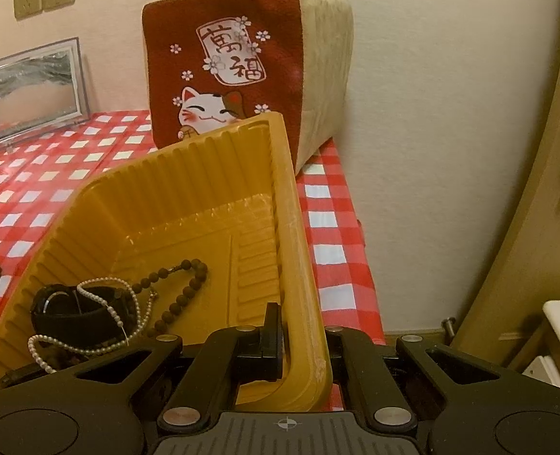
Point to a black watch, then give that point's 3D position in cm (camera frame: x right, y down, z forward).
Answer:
(81, 317), at (-11.2, 5.0, 17.6)

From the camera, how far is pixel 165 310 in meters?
0.216

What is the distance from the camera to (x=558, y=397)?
4.9 centimetres

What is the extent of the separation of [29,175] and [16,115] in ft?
0.584

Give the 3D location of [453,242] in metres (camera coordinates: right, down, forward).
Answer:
(0.425, 0.038, 0.811)

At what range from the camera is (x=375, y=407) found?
0.057m

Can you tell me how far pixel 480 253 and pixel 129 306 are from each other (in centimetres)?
87.5

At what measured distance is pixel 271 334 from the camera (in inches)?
3.91

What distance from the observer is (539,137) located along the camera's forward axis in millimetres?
638

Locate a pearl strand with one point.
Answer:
[110, 293]

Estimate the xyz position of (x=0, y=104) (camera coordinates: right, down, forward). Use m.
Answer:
(-0.503, -0.219, 0.474)

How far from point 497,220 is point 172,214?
781 mm

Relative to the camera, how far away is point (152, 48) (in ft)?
1.299

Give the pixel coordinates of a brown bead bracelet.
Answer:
[182, 288]

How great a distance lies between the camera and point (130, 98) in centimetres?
62.4

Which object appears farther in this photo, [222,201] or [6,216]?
[6,216]

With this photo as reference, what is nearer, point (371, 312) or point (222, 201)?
point (371, 312)

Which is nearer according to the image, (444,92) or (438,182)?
(444,92)

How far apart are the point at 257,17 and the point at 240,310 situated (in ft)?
0.932

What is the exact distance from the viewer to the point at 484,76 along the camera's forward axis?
0.577 m
